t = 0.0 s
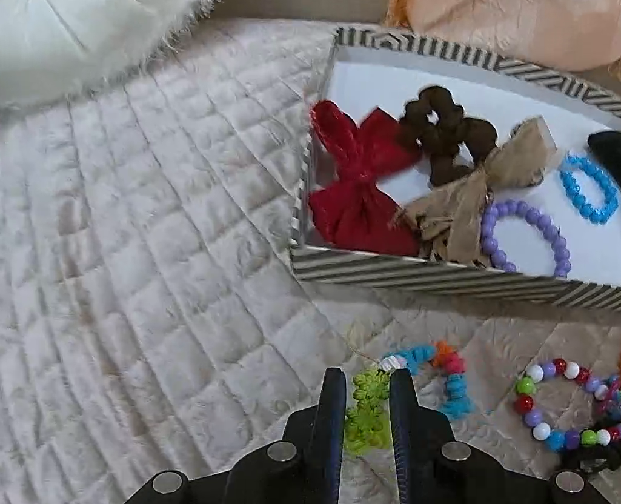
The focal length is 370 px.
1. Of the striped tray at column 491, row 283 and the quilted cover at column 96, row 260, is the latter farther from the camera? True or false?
true
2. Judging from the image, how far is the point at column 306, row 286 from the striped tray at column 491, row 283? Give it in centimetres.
9.7 cm
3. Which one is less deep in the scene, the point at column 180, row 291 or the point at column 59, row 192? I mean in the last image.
the point at column 180, row 291
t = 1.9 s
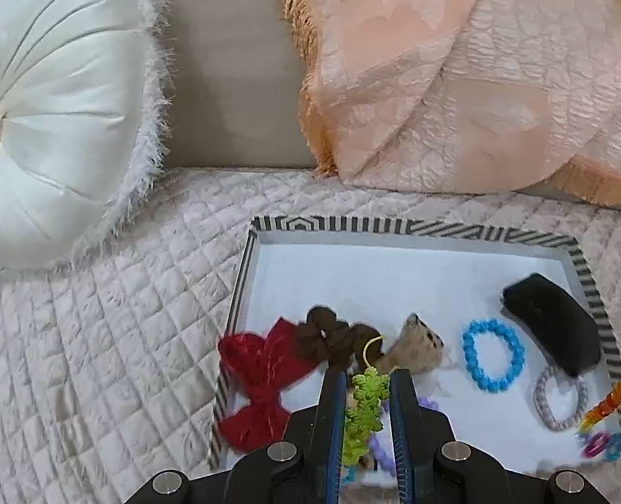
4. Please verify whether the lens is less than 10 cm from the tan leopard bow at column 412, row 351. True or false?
false
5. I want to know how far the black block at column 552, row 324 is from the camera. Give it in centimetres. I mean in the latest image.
26.1 cm
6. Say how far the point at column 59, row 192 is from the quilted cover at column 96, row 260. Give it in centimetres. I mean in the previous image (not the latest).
8.7 cm
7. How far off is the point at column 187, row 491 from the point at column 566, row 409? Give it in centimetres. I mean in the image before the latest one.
19.3 cm
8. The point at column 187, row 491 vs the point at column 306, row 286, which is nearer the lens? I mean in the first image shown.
the point at column 187, row 491
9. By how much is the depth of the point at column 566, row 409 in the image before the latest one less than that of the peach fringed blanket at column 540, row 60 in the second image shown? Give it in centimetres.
14.1 cm
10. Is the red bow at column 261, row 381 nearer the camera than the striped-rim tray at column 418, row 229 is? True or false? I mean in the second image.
true
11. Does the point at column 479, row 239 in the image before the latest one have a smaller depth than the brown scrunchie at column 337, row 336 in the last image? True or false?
true
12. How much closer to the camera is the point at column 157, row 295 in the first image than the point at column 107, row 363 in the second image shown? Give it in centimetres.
10.2 cm
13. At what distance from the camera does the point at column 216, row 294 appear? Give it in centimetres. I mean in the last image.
34.4 cm
